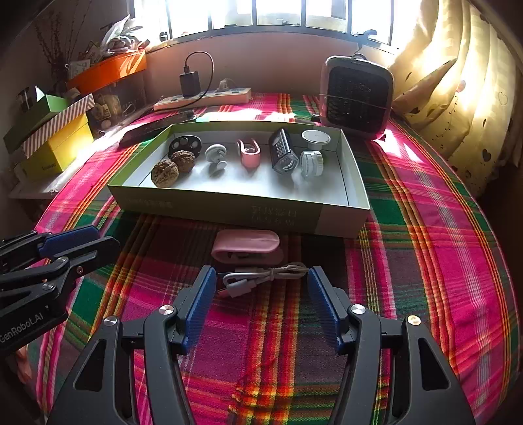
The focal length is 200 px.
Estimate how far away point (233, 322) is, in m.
0.118
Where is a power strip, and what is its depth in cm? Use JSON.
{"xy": [205, 100], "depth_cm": 41.0}
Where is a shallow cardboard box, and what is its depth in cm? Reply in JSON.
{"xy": [229, 209], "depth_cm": 15.3}
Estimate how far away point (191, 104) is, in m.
0.416
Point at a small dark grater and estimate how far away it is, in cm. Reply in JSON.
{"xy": [283, 152], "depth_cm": 19.8}
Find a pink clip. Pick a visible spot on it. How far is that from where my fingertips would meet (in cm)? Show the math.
Where the fingertips would meet: at (261, 275), depth ≈ 12.9 cm
Pink clip: at (248, 154), depth ≈ 21.3 cm
Ahead = object depth − fingertip depth = 21.3 − 12.9 = 8.4 cm
Right of the fingertips ≈ -1.3 cm
Down from the fingertips ≈ -10.8 cm
Distance = √(ahead² + right² + down²) = √(8.4² + (-1.3)² + (-10.8)²) = 13.7 cm
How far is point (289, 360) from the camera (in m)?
0.100
